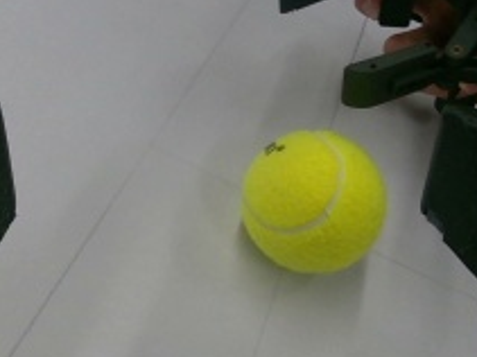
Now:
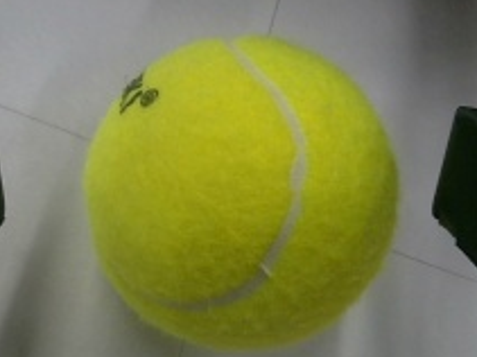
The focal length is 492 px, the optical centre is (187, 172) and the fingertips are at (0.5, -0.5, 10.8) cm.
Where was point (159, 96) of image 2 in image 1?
[285, 147]
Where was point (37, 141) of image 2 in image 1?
[204, 182]
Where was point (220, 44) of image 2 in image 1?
[309, 131]
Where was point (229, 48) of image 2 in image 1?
[314, 132]
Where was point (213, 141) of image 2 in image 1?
[308, 162]
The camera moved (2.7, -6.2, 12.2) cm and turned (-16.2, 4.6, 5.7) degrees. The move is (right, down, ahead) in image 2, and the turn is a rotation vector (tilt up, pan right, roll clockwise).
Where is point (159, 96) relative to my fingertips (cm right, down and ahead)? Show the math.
In image 1: (285, 147)
Lens distortion: small
Corrected for the turn = (285, 147) rotated by (16.2, -4.6, -5.7) degrees = (239, -5)
Shift in y = -5 − 96 = -101 px
Pixels from centre = -5 − 172 = -177 px
Depth = (focal length × move down − pixels from centre × move ahead) ÷ shift = (492 × (-6.2) − (-177) × 12.2) ÷ (-101) = (-3050.4 − (-2159.4)) ÷ (-101) = -891 ÷ (-101) = 8.8 cm
Right of the camera = (x − centre x) × depth ÷ focal length = (159 − 187) × 8.8 ÷ 492 = -0.5 cm
Down from the camera = (y − centre y) × depth ÷ focal length = (96 − 172) × 8.8 ÷ 492 = -1.4 cm
From the fingertips = (right, down, depth) − fingertips = (-0.5, -1.4, 8.8) − (0.5, -0.5, 10.8) = (-1.0, -0.9, -2.0) cm
Between the fingers? maybe
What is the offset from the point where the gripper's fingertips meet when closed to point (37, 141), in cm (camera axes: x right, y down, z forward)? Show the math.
In image 1: (204, 182)
Lens distortion: small
Corrected for the turn = (204, 182) rotated by (16.2, -4.6, -5.7) degrees = (158, 40)
Shift in x = 158 − 37 = 121 px
Pixels from centre = 158 − 187 = -29 px
Depth = (focal length × move right − pixels from centre × move ahead) ÷ shift = (492 × 2.7 − (-29) × 12.2) ÷ 121 = (1328.4 − (-353.8)) ÷ 121 = 1682.2 ÷ 121 = 13.9 cm
Right of the camera = (x − centre x) × depth ÷ focal length = (37 − 187) × 13.9 ÷ 492 = -4.2 cm
Down from the camera = (y − centre y) × depth ÷ focal length = (141 − 172) × 13.9 ÷ 492 = -0.9 cm
From the fingertips = (right, down, depth) − fingertips = (-4.2, -0.9, 13.9) − (0.5, -0.5, 10.8) = (-4.7, -0.4, 3.1) cm
Between the fingers? no
